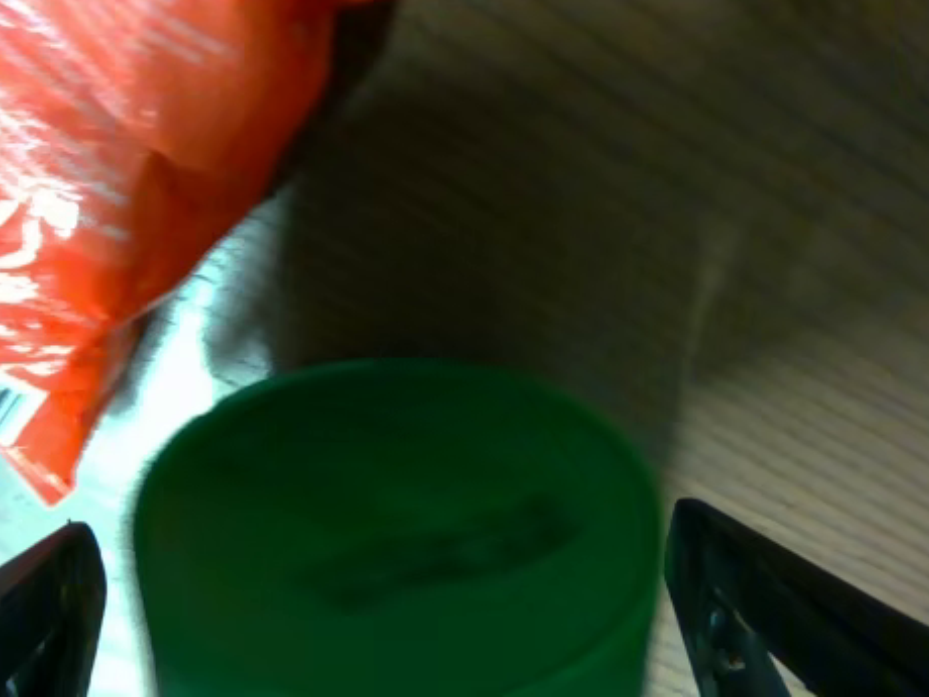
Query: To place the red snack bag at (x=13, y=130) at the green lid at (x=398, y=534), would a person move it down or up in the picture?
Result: down
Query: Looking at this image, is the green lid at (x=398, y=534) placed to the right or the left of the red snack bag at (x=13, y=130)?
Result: right
